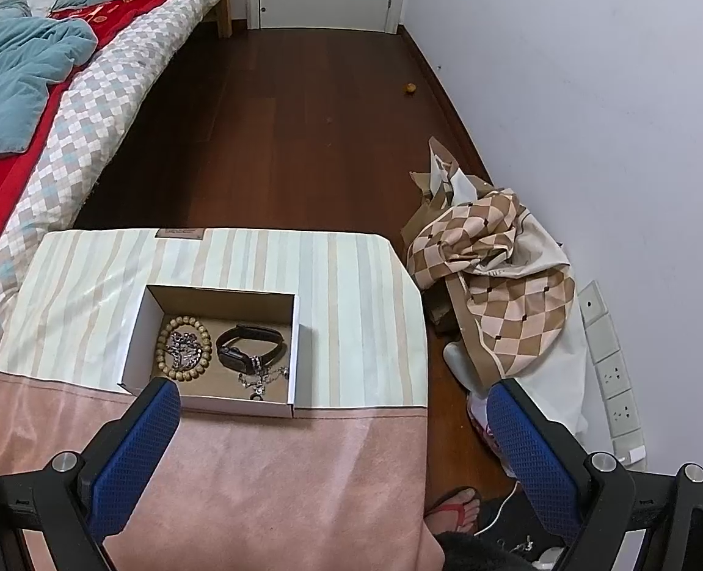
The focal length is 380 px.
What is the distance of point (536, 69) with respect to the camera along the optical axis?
82.4cm

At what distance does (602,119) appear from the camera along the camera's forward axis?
2.049ft

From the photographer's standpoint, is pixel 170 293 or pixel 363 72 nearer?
pixel 170 293

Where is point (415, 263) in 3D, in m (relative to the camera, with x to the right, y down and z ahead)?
(0.138, -0.047, 0.808)

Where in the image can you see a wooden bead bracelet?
(162, 342)

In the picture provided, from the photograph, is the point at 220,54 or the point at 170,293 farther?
the point at 220,54

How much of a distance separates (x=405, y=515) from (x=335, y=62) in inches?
74.69

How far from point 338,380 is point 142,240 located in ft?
1.09

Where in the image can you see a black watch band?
(250,342)

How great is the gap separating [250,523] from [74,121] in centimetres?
78.8

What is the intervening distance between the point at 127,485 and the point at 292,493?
1.050ft

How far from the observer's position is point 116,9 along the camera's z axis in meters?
0.94

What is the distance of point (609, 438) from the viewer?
2.045ft

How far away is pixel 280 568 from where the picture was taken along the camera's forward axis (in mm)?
297

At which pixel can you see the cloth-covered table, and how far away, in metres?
[354, 300], 0.467 metres

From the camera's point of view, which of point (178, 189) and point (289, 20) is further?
point (289, 20)

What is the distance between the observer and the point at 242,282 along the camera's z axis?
1.517 feet

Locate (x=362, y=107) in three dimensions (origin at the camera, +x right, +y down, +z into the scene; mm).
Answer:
(52, -742, 1450)

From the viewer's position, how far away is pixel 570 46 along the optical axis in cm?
66.1

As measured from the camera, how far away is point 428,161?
1312mm

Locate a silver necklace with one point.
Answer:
(264, 376)

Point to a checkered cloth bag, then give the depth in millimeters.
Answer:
(495, 263), 778 millimeters
